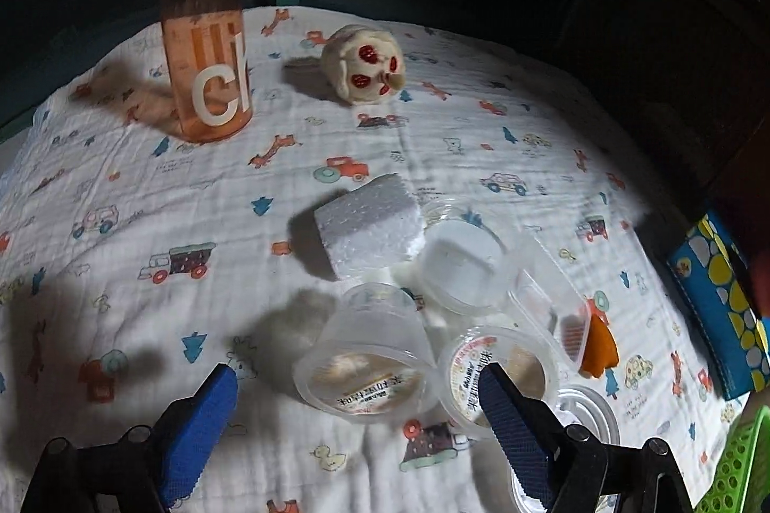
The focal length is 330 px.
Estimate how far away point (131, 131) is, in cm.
26.9
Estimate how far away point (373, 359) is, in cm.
13.9
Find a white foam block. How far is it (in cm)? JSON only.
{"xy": [372, 227], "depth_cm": 18.9}
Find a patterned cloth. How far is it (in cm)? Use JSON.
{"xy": [132, 258], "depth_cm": 19.9}
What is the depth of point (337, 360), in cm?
13.3
